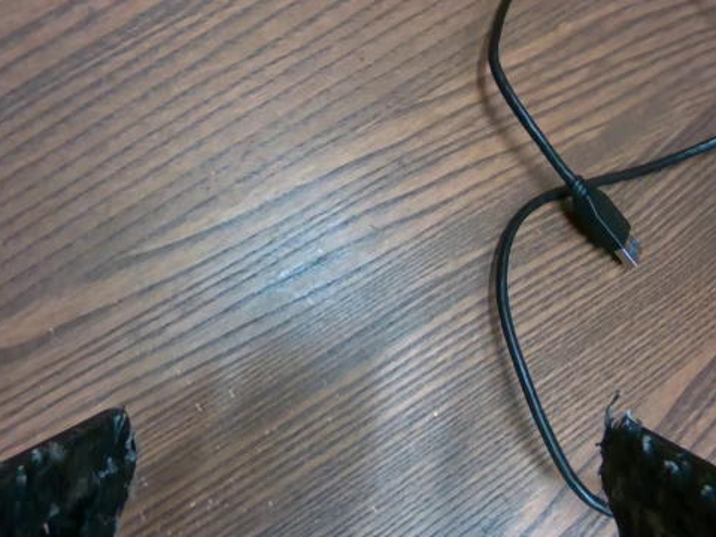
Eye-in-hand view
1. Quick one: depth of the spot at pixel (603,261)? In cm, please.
21 cm
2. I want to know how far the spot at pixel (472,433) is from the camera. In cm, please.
19 cm
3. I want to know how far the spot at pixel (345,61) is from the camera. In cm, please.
22 cm
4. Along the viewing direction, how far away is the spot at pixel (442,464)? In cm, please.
19 cm
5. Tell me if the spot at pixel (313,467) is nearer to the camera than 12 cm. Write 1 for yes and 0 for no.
0
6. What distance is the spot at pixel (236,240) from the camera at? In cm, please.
20 cm
